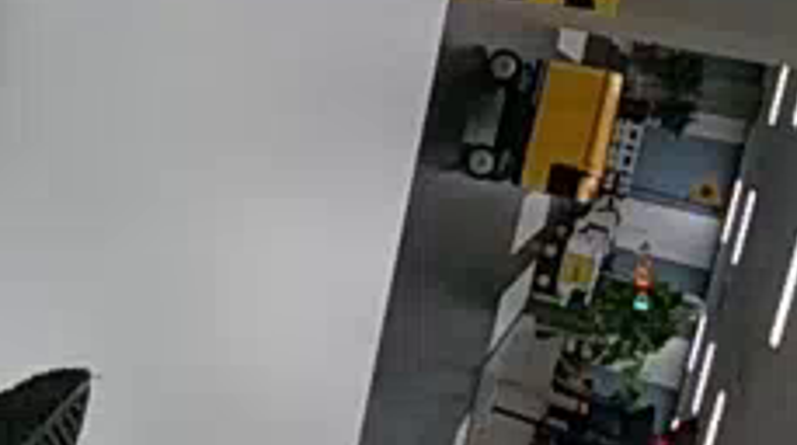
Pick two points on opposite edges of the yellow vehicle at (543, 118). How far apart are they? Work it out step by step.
Physical size ≈ 69.9 cm
Edges: (529, 185), (557, 59)
Apparent size = √((557 − 529)² + (185 − 59)²) = 129 px
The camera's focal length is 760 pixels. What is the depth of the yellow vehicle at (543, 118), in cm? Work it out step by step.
Depth = focal length × physical size ÷ apparent size = 760 × 69.9 ÷ 129 = 411.8 cm
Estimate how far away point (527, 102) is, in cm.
426.5
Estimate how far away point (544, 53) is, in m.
5.31
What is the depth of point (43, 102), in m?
0.23
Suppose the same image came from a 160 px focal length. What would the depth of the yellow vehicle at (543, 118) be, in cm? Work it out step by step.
Depth = focal length × physical size ÷ apparent size = 160 × 69.9 ÷ 129 = 86.7 cm
